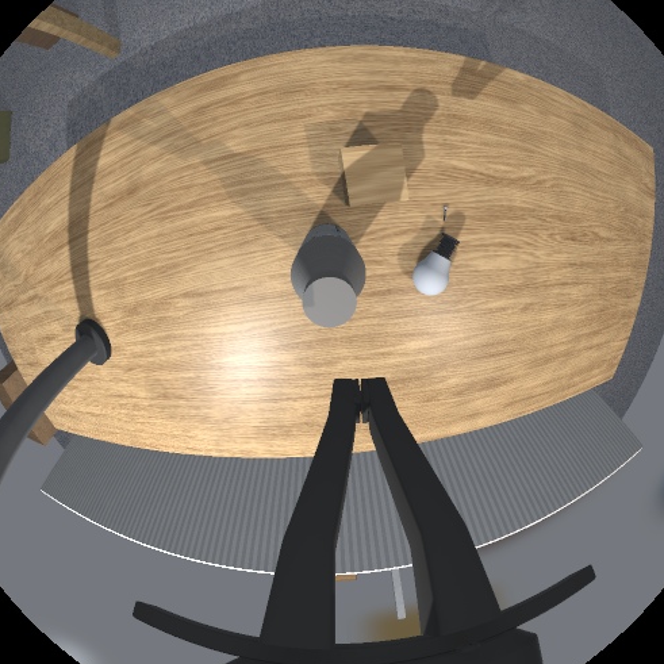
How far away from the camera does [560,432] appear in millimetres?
479

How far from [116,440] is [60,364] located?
0.376 m

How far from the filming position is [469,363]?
0.390m

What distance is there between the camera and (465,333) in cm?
36.3

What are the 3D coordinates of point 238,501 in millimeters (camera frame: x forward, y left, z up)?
(481, 206, -378)

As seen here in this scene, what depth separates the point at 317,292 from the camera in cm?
14.1

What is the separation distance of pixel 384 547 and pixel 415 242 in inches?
20.15

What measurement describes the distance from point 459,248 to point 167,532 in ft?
2.534

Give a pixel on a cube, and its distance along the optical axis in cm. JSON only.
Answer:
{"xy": [372, 173], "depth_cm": 21.2}

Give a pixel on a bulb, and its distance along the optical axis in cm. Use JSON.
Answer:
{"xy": [436, 267], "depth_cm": 27.6}

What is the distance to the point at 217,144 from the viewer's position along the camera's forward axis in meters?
0.234

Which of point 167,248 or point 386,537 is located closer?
point 167,248

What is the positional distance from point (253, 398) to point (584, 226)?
639mm

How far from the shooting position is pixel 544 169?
240 mm

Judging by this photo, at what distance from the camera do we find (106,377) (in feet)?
1.301

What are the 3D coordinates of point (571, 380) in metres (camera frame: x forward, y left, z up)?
(0.437, -0.565, -0.122)

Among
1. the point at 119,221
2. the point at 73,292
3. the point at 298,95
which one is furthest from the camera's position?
the point at 73,292

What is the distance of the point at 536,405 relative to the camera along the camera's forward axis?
0.461 m

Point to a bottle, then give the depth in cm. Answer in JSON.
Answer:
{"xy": [327, 288], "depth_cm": 14.0}

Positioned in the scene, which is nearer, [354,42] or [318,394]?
[318,394]
